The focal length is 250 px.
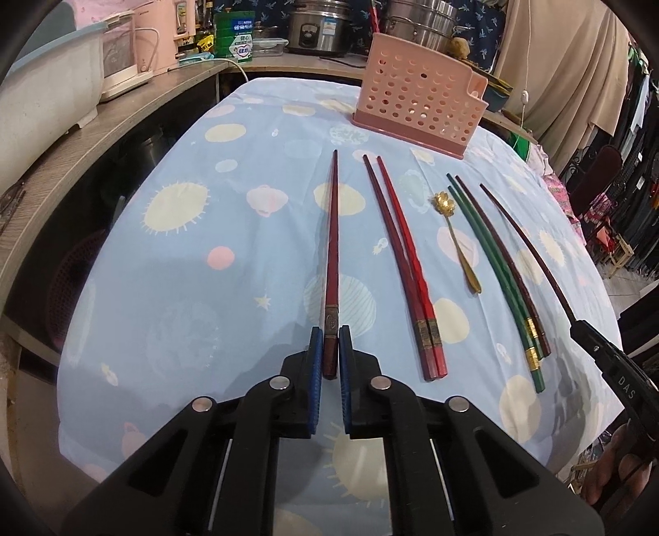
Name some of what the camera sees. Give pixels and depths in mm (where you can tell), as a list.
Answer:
- gold flower-headed spoon (455, 239): 215 mm
- dark red chopstick (332, 256): 173 mm
- pink perforated utensil basket (420, 93): 266 mm
- light blue planet-print cloth (206, 264): 158 mm
- wooden shelf (82, 136)

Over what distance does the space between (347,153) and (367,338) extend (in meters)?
0.21

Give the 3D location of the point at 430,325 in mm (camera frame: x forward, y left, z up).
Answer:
(155, -66, -38)

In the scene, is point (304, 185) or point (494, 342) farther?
point (304, 185)

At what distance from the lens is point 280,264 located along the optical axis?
0.551 feet

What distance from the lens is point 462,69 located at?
0.22 metres

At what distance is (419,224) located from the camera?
0.22 m

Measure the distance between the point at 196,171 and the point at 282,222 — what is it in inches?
4.62

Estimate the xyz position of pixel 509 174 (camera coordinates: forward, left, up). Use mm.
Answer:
(354, -327, 170)

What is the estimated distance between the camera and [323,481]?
0.10 meters

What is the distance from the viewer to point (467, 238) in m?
0.22

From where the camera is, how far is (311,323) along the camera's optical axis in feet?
0.48

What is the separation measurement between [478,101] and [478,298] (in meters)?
0.29

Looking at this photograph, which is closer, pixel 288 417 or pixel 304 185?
pixel 288 417

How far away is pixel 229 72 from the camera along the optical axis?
51.1 centimetres

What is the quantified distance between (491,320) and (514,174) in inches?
14.64

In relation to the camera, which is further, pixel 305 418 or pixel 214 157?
pixel 214 157

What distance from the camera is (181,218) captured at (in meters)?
0.18
